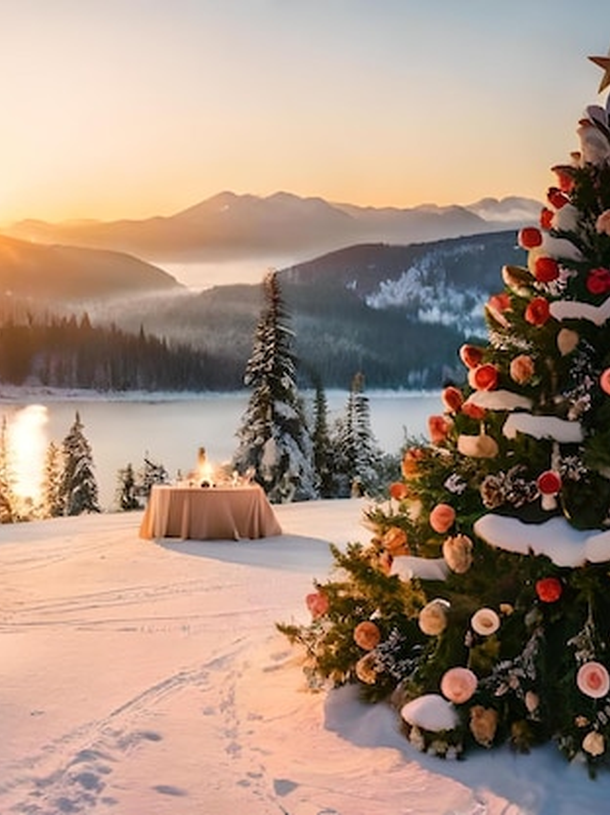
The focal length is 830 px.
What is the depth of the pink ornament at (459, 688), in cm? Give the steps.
Edges: (440, 685), (478, 685)
Physical span ≈ 15.8 cm
Apparent span = 478 − 440 = 38 px
Distance = focal length × physical span / apparent span = 830 × 15.8 / 38 = 345.1 cm
